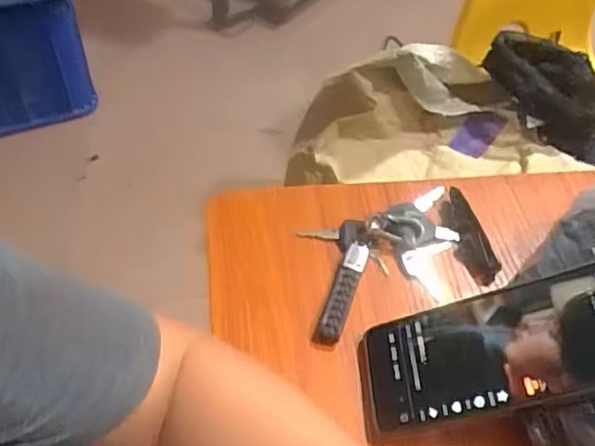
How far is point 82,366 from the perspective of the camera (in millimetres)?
277

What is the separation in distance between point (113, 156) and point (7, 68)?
0.857ft

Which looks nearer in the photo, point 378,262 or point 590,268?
point 590,268

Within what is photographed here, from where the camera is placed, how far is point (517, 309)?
1.257 ft

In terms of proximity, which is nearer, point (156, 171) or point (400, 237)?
point (400, 237)

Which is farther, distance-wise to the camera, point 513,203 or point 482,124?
point 482,124

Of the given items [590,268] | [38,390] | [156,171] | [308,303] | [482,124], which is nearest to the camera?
[38,390]

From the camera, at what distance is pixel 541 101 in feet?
3.046

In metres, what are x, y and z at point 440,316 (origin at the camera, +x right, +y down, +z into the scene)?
(0.093, 0.061, 0.406)

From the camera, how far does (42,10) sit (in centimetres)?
119.3

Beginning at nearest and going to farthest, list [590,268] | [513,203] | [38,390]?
[38,390]
[590,268]
[513,203]

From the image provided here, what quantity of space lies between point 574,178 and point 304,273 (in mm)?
246

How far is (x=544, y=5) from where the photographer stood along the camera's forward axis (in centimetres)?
99.4

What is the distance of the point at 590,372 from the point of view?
344mm

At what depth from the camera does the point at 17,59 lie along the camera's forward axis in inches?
48.57

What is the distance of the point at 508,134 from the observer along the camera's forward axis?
3.200ft

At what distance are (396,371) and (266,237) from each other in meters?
0.146

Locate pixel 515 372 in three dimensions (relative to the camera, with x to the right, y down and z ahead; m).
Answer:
(0.128, 0.087, 0.365)

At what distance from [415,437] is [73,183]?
3.591ft

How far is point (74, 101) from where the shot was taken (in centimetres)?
141.3

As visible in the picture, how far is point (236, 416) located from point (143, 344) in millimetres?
59

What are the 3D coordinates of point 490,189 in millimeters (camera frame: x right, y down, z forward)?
(161, -28, 520)

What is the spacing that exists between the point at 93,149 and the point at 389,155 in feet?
2.254
